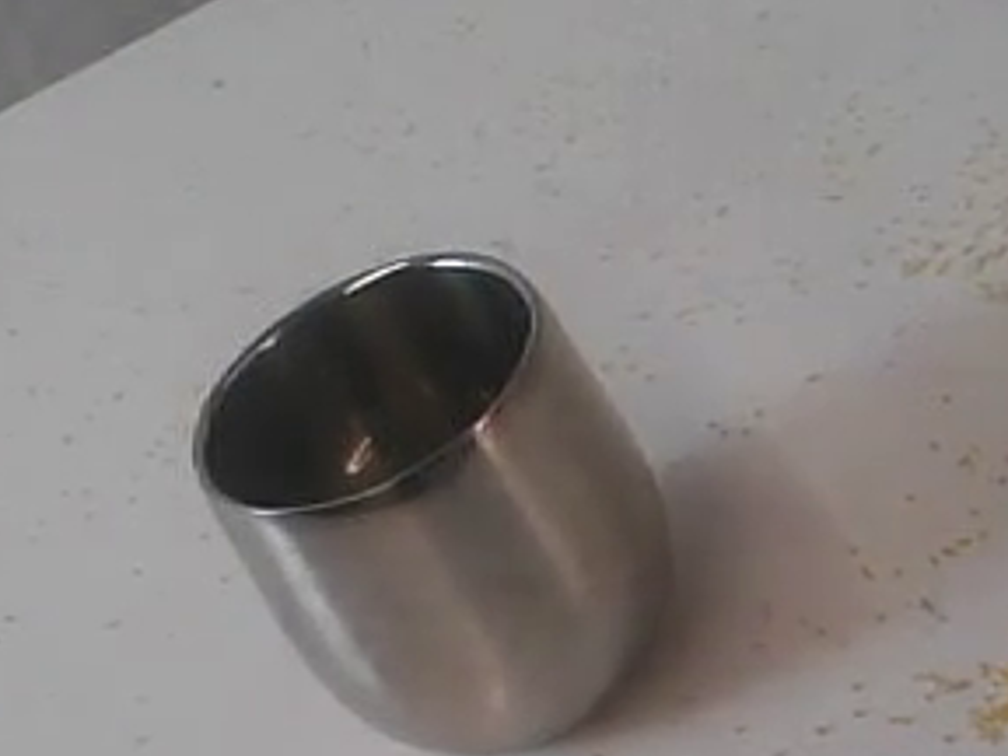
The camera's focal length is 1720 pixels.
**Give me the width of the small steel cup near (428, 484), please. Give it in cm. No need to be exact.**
approx. 7 centimeters

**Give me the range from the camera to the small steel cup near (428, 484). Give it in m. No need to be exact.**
approx. 0.28 meters

